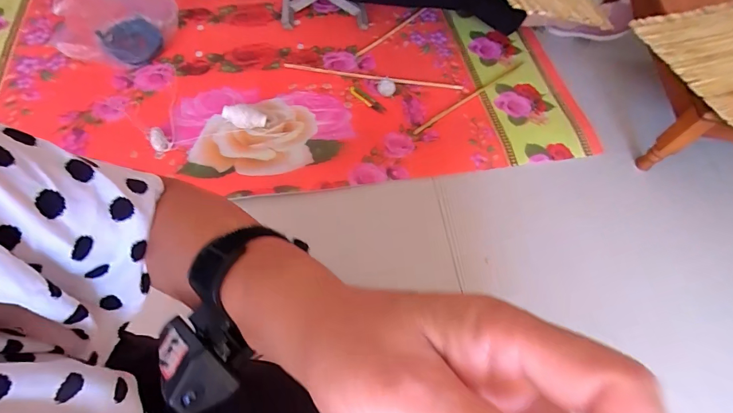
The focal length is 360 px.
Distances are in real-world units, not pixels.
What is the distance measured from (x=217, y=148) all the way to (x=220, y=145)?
0.011 meters

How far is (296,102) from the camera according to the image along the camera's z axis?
40.25 inches

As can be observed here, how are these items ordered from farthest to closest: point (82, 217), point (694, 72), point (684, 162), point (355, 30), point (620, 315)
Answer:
point (355, 30), point (620, 315), point (684, 162), point (694, 72), point (82, 217)

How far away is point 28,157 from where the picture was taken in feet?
0.668

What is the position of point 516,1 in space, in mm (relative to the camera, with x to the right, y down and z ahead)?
(336, -458, 815)

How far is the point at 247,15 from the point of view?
113.1cm

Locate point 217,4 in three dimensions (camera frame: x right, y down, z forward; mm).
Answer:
(-468, -632, 1143)

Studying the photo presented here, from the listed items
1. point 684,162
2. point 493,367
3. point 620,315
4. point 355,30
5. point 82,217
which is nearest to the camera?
point 493,367

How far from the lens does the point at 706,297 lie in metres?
0.950

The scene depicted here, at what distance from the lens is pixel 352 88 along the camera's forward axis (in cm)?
105.1

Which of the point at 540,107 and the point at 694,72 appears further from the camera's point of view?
the point at 540,107

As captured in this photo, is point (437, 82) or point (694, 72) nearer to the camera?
point (694, 72)

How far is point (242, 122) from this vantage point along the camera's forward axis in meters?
0.910

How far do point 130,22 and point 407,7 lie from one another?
2.695 feet

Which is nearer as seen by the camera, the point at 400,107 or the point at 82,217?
the point at 82,217

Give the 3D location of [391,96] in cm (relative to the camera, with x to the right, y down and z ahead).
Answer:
(7.3, -31.6, 104.4)

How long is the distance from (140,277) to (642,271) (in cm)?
119.9

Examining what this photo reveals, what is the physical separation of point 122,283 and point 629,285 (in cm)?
119.0

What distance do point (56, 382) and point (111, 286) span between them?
0.223 ft

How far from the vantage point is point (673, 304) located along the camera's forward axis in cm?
98.3

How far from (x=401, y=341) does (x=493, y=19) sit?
1.235 meters

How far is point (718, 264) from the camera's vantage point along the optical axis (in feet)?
3.069

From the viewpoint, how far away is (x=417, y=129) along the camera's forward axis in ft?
3.236
